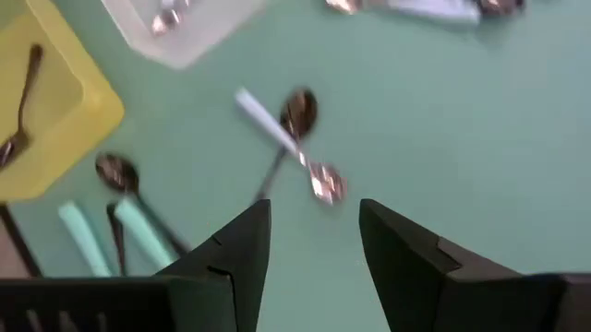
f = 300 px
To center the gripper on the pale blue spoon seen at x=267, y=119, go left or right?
left
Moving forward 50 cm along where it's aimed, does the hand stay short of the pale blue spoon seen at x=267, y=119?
No.
